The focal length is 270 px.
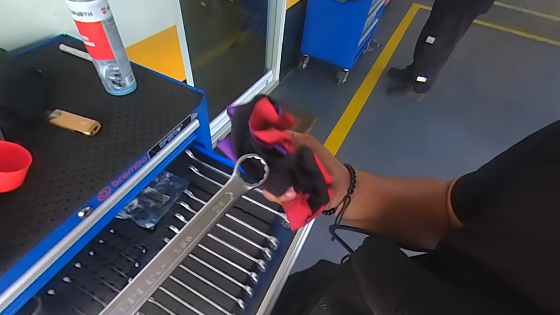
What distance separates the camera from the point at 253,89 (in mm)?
1941

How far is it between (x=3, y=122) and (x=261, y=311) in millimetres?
540

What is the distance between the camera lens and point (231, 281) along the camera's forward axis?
529mm

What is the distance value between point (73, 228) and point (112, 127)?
0.20m

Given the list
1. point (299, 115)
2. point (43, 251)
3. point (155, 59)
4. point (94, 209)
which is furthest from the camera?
point (299, 115)

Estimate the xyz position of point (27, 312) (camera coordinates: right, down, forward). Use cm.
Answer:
(-42.4, 26.1, 45.3)

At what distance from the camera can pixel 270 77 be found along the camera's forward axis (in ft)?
6.89

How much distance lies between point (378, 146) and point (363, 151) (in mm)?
171

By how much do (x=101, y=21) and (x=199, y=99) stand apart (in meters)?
0.22

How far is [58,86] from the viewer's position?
0.57 m

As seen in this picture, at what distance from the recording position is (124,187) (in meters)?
0.51

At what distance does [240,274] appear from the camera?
537mm

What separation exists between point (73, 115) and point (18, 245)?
0.26m

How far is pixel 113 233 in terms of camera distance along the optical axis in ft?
1.86

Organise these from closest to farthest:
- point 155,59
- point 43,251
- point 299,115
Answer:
point 43,251 < point 155,59 < point 299,115

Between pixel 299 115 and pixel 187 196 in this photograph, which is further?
pixel 299 115

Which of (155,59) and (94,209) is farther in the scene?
(155,59)

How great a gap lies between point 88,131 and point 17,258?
0.762 feet

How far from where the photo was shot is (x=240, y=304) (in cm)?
50.3

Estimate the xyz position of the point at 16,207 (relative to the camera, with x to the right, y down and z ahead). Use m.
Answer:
(-0.397, 0.076, 0.408)

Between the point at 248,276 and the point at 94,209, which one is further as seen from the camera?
the point at 248,276

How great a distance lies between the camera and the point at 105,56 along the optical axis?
1.752ft

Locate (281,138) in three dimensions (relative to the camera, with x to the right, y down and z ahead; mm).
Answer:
(1, -18, 273)
